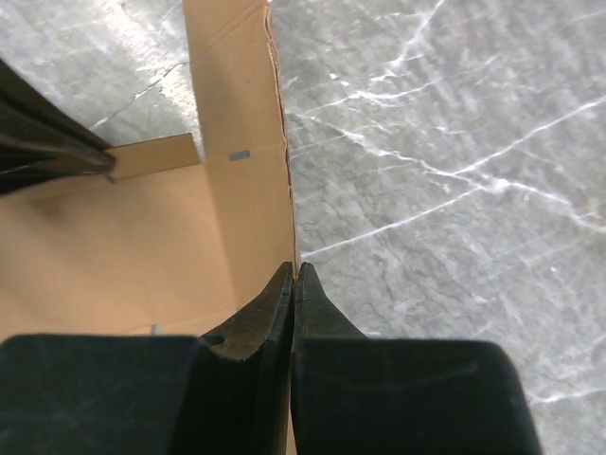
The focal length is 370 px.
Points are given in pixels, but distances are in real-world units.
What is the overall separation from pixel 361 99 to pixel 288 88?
58 mm

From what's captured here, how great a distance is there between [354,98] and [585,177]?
24.3cm

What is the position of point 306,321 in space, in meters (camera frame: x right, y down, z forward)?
(-0.001, 0.022, 0.087)

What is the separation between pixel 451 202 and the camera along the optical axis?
31.6 cm

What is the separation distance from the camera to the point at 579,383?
0.372 m

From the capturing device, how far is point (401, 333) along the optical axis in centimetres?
31.5

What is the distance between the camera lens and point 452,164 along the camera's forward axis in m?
0.313

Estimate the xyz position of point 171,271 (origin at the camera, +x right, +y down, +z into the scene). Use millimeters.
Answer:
(-97, 32, 260)

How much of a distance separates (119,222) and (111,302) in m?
0.055

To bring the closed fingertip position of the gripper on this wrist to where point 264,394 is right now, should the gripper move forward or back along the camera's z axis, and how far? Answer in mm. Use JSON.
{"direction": "back", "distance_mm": 95}

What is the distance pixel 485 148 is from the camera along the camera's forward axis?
0.320m

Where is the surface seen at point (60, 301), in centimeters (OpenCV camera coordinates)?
(-16.6, 5.1, 24.5)

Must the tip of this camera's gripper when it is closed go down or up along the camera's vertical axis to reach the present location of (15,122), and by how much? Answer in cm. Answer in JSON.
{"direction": "up", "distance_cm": 6.0}

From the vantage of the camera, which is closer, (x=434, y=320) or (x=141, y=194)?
(x=141, y=194)

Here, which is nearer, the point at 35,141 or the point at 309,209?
the point at 35,141

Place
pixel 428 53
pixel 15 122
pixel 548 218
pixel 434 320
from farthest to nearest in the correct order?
pixel 548 218 > pixel 434 320 > pixel 428 53 > pixel 15 122

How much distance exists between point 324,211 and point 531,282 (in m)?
0.214

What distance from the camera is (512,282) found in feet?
1.115

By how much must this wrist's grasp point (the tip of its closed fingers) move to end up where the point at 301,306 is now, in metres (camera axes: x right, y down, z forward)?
(0.003, 0.003, -0.053)

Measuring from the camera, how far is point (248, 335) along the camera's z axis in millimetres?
78

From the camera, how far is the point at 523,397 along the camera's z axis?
31mm

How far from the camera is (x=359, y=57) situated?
0.936 ft

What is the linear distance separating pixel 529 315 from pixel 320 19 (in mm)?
319

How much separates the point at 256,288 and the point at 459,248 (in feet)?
0.591

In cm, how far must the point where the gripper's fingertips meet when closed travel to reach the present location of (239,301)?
13.4

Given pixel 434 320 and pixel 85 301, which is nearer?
pixel 85 301

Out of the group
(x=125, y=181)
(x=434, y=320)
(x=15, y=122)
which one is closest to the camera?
(x=15, y=122)
